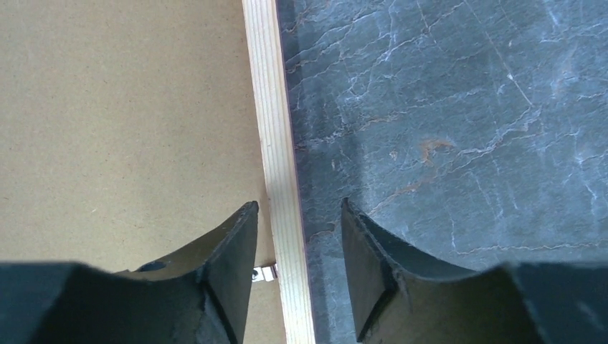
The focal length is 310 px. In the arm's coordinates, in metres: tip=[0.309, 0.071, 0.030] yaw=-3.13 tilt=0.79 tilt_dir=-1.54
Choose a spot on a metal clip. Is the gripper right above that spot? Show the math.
Metal clip: at (264, 272)
Spot straight below the gripper: (299, 203)
Error right in the image ≈ -0.019 m
Error up in the image ≈ -0.041 m
Image right, in the arm's axes = (cos(yaw), sin(yaw)) = (cos(-3.13), sin(-3.13)) = (-1.000, -0.012)
Image up, in the arm's axes = (-sin(yaw), cos(yaw)) = (0.012, -1.000)
Move = error right × image right + error up × image up = -0.019 × (-1.000, -0.012) + (-0.041) × (0.012, -1.000) = (0.019, 0.041) m
Goal = tip + move = (0.309, 0.071) + (0.019, 0.041) = (0.328, 0.112) m
Distance to move = √(0.019² + 0.041²) = 0.045 m
Lined up (within 0.02 m)? 0.045 ≥ 0.02, so no
